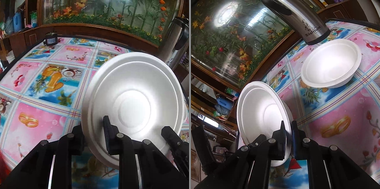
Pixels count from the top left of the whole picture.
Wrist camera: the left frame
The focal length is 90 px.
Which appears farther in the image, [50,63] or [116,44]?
[116,44]

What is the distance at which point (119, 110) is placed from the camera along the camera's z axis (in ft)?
0.444

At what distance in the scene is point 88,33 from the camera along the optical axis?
2.980ft

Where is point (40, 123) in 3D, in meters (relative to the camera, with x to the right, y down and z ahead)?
(-0.103, 0.055, 0.141)

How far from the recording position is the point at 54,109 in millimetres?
164

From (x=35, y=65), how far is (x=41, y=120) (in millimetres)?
193

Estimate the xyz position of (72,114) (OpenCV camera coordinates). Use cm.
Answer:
(-4.2, 3.8, 16.4)

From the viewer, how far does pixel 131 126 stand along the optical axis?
0.430ft

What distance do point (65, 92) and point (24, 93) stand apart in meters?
0.109

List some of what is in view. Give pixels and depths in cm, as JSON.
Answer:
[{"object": "table", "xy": [44, 81], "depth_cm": 20.2}]

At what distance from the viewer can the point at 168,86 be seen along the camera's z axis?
107 mm

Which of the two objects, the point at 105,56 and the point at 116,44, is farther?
the point at 116,44

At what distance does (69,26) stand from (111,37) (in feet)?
1.736

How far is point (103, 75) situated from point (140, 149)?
0.090m

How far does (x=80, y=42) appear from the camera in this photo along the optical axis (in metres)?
0.369

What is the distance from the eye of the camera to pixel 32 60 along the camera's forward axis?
25.5 cm

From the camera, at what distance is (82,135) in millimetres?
82

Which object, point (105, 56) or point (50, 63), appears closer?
point (50, 63)
